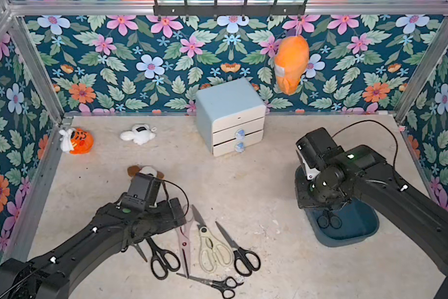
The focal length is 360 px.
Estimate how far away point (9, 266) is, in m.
0.46
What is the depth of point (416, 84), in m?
1.15
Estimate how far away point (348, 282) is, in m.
0.88
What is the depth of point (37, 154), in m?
1.16
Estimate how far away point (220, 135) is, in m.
1.04
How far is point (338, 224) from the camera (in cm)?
96.5
